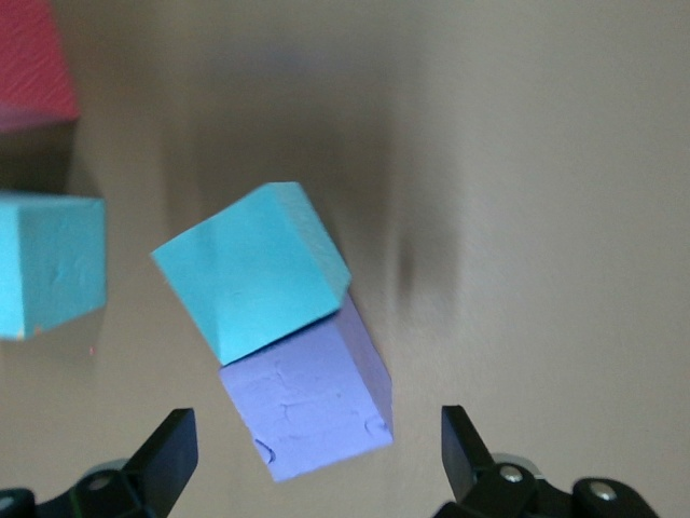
Estimate the distance between the camera and the spot at (450, 120). Give it in cm. -> 20.7 cm
Estimate the distance between the camera and the spot at (621, 275). Give it in cm. -> 21.6 cm
Estimate the distance between the camera and the spot at (189, 240). Give it in cm. -> 17.2 cm
Estimate the distance between the camera and the spot at (37, 359). Give it in cm. -> 25.5 cm
